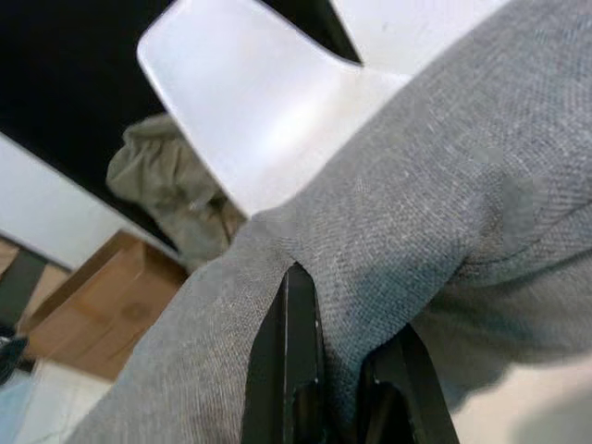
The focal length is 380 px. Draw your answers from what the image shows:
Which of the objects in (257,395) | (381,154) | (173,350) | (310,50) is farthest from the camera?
(310,50)

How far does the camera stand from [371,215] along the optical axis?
7.8 centimetres

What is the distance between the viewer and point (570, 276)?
0.084 metres

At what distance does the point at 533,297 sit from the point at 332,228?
0.053 m

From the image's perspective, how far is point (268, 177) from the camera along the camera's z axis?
0.838 m

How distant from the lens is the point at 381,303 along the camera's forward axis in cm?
7.1

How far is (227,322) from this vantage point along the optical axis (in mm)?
112

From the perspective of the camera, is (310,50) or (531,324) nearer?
(531,324)

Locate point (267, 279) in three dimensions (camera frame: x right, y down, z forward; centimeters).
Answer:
(-0.9, 1.9, 11.5)

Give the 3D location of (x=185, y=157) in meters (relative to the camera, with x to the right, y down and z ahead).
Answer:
(-0.270, -0.144, 0.914)

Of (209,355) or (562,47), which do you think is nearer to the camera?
(562,47)

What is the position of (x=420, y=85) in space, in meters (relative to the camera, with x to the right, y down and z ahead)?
(0.032, -0.033, 0.095)

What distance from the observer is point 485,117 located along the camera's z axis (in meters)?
0.077

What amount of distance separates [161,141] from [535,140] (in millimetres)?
959

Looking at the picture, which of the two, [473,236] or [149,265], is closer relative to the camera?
[473,236]

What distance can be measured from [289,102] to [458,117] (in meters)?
0.855

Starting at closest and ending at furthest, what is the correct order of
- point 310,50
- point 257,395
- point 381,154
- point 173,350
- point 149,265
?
point 257,395, point 381,154, point 173,350, point 310,50, point 149,265

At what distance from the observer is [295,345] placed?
0.228ft

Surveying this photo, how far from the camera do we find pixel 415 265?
2.79 inches

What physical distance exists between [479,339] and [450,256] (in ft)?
0.180

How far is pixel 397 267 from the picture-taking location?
71 mm

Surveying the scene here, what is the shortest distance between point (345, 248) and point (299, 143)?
0.801 meters

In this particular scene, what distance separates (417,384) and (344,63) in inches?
34.97
